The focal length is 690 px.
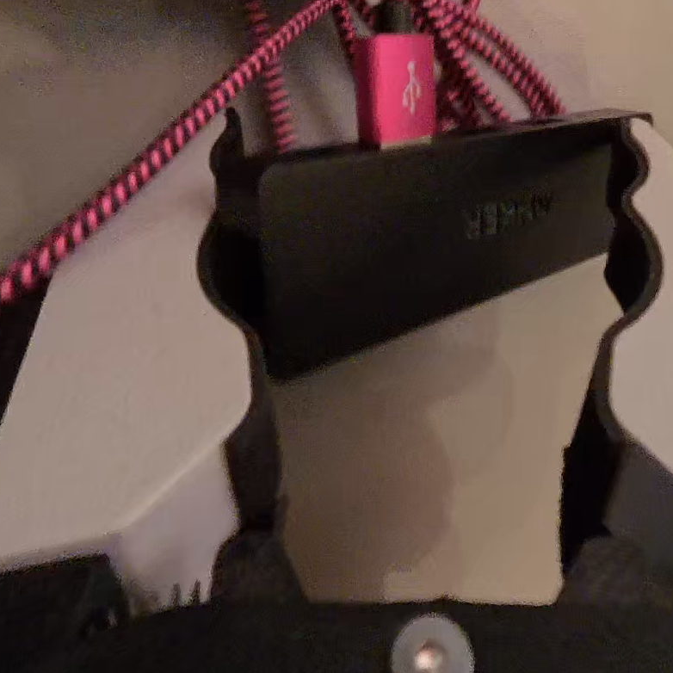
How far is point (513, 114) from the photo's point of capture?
0.541 feet

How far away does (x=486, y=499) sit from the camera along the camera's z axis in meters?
0.177

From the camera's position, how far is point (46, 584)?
6.7cm

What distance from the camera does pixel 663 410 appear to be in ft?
0.237

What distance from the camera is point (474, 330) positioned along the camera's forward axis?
171 mm

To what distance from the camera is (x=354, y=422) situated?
0.166m

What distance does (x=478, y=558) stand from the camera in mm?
178

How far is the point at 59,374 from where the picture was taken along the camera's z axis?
0.083m
